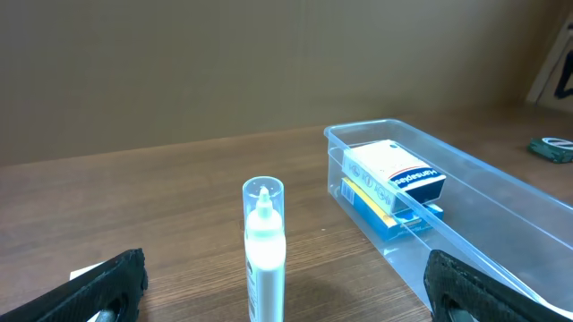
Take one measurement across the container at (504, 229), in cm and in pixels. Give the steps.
Physical size ≈ 16.3 cm
Edges: (413, 291), (479, 160)
Size in pixels = sqrt((479 - 413)^2 + (291 - 160)^2) = 147 px
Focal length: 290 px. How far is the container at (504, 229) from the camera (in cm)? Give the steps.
Depth = focal length * physical size / size in pixels = 290 * 16.3 / 147 = 32.2 cm
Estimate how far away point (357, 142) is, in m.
0.429
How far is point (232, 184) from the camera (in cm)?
46.3
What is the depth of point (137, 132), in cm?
55.7
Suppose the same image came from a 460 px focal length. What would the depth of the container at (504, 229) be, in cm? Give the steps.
Depth = focal length * physical size / size in pixels = 460 * 16.3 / 147 = 51.0 cm
